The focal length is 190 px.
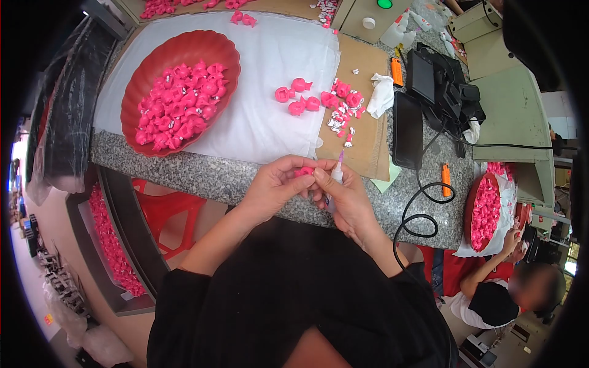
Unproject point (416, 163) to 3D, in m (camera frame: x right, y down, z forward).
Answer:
(0.247, -0.075, 0.334)

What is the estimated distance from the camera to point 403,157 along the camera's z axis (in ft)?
1.082

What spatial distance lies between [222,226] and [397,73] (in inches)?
18.16

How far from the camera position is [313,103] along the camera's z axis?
271mm

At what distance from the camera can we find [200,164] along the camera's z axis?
0.294 meters

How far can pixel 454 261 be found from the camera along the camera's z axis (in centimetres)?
56.2

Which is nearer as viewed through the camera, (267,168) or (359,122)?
(267,168)

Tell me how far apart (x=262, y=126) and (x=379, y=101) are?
0.221 m

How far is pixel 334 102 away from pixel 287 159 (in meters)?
0.123

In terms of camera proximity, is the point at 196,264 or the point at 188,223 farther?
the point at 188,223

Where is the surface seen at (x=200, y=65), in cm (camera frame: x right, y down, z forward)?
(-17.7, -24.4, 24.2)

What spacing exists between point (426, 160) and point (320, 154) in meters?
0.255

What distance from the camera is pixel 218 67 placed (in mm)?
243

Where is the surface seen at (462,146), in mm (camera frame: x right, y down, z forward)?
(423, -136, 333)

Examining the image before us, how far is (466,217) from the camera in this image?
1.214 feet

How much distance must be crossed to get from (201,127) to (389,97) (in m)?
0.342

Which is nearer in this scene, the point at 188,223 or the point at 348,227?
the point at 348,227

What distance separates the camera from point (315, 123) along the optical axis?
11.58 inches

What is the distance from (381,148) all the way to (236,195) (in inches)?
10.97

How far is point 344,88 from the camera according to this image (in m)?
0.276

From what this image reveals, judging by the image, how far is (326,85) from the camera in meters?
0.285
